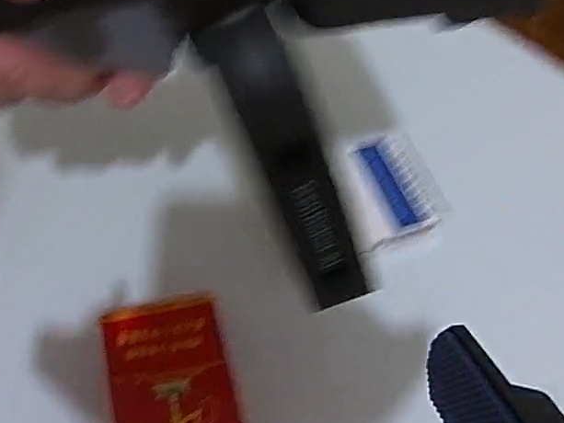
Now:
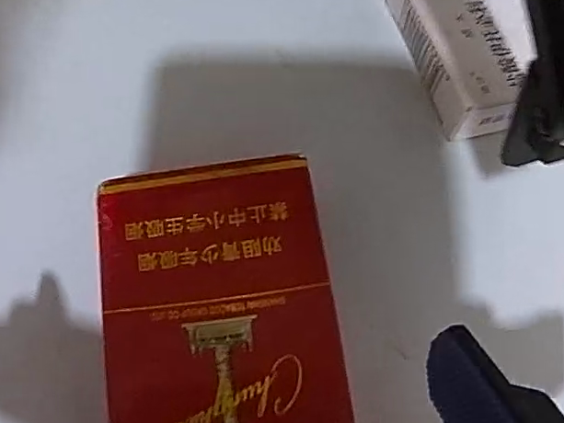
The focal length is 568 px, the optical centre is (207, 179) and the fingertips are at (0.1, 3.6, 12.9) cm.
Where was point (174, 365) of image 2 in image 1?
[149, 406]
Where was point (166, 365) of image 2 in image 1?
[145, 406]
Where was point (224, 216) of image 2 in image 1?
[170, 328]
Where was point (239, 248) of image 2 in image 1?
[179, 344]
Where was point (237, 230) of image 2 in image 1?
[177, 335]
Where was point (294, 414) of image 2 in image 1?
out of view
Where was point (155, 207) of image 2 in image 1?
[132, 326]
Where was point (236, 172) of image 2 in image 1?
[176, 306]
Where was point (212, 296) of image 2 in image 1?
[166, 369]
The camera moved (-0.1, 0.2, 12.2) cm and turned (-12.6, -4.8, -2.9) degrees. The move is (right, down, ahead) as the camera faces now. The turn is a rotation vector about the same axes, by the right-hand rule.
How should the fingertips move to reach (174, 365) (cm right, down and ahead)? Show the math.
Match in image 1: (149, 406)
Lens distortion: too large to triangulate
Estimated depth ≈ 12.3 cm
Right of the camera ≈ -0.7 cm
Down from the camera ≈ 4.2 cm
From the fingertips = (right, down, depth) - fingertips = (-0.7, 4.2, 12.3) - (0.1, 3.6, 12.9) = (-0.8, 0.6, -0.6) cm
If I closed now, would that point be between the fingertips? yes
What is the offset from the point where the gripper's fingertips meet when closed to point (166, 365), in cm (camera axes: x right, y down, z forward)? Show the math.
Match in image 1: (145, 406)
Lens distortion: too large to triangulate
Estimated depth ≈ 12.3 cm
Right of the camera ≈ -0.9 cm
Down from the camera ≈ 4.2 cm
From the fingertips = (right, down, depth) - fingertips = (-0.9, 4.2, 12.3) - (0.1, 3.6, 12.9) = (-1.0, 0.6, -0.6) cm
If I closed now, would that point be between the fingertips? yes
